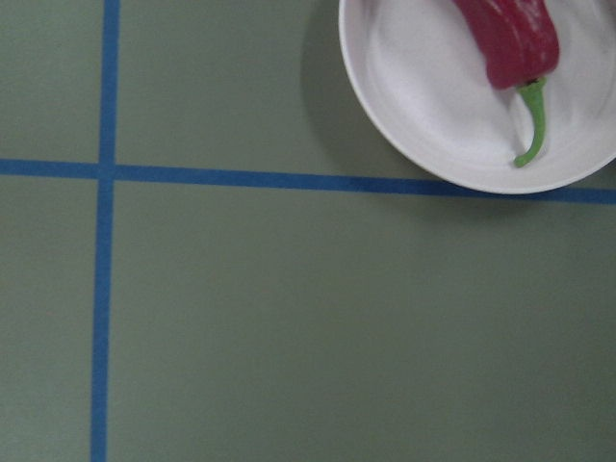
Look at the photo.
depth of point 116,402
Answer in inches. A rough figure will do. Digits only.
11
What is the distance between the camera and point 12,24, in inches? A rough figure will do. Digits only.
11
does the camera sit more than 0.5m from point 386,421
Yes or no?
no
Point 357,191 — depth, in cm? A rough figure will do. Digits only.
29
